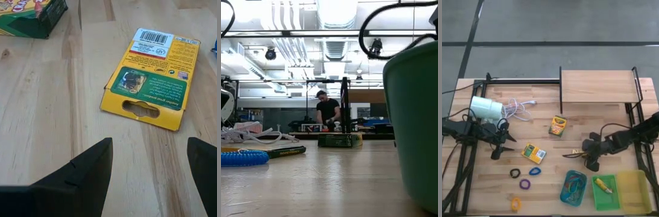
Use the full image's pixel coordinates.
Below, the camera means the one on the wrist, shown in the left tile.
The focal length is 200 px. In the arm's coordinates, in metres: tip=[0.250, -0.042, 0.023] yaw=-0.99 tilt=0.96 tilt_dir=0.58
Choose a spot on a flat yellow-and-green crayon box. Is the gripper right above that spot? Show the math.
Flat yellow-and-green crayon box: pixel (151, 81)
Spot straight below the gripper: (147, 166)
Error right in the image ≈ 0.006 m
Error up in the image ≈ 0.074 m
Image right, in the arm's axes = (cos(yaw), sin(yaw)) = (cos(-0.99), sin(-0.99)) = (0.549, -0.836)
Image up, in the arm's axes = (-sin(yaw), cos(yaw)) = (0.836, 0.549)
Move = error right × image right + error up × image up = 0.006 × (0.549, -0.836) + 0.074 × (0.836, 0.549) = (0.065, 0.036) m
Target = tip + move = (0.250, -0.042) + (0.065, 0.036) = (0.315, -0.006) m
Length of the move = √(0.065² + 0.036²) = 0.074 m
Lined up (within 0.02 m)? 0.074 ≥ 0.02, so no
